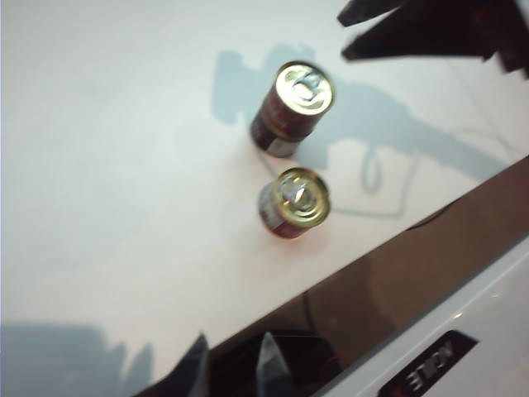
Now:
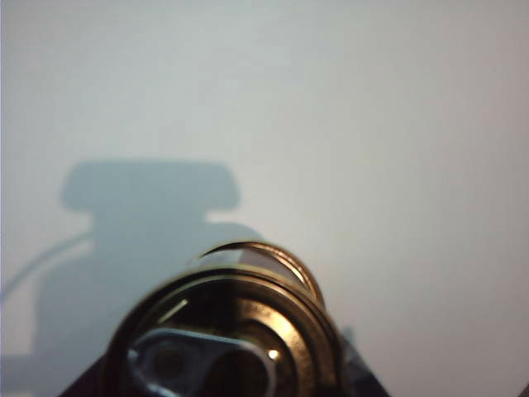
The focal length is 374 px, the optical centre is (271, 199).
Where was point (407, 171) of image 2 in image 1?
[364, 112]
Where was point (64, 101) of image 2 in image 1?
[219, 26]
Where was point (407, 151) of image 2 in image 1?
[366, 105]
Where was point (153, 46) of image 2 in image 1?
[261, 22]
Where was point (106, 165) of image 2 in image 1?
[231, 56]
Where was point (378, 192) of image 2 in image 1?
[350, 115]
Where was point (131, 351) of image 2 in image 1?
on the gripper
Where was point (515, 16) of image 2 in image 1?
[422, 74]
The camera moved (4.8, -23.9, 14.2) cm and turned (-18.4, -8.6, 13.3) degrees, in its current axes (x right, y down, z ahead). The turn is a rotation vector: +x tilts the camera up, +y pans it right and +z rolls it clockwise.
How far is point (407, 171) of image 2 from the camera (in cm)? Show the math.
Match in image 1: (364, 112)
Lens distortion: small
With the camera's turn undone = (364, 112) rotated by (18.4, 8.6, -13.3) degrees = (403, -70)
Parallax in y = -70 - 171 = -241 px
Pixels from centre = -70 - 199 = -269 px
Depth = (focal length * move down - pixels from centre * move ahead) / parallax = (374 * (-23.9) - (-269) * 14.2) / (-241) = (-8938.6 - (-3819.8)) / (-241) = -5118.8 / (-241) = 21.2 cm
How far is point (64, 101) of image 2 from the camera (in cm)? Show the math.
Match in image 1: (219, 26)
Lens distortion: small
With the camera's turn undone = (219, 26) rotated by (18.4, 8.6, -13.3) degrees = (208, -130)
Parallax in y = -130 - 101 = -231 px
Pixels from centre = -130 - 199 = -329 px
Depth = (focal length * move down - pixels from centre * move ahead) / parallax = (374 * (-23.9) - (-329) * 14.2) / (-231) = (-8938.6 - (-4671.8)) / (-231) = -4266.8 / (-231) = 18.5 cm
